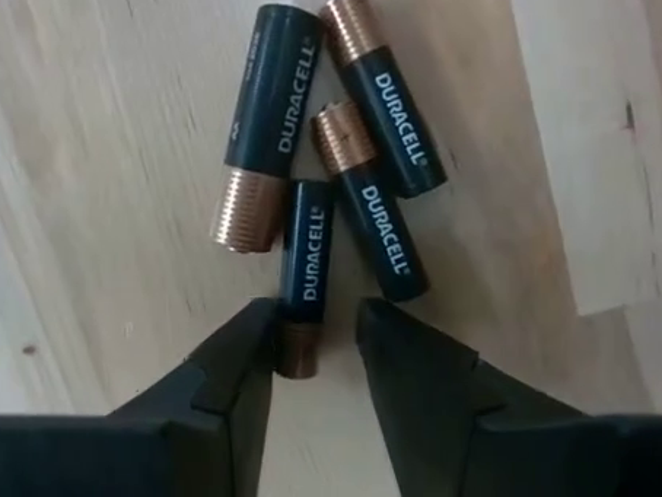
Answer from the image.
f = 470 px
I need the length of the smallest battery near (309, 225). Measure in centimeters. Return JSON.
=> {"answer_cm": 4.2}
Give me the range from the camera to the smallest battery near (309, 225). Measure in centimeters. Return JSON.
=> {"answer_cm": 9.7}
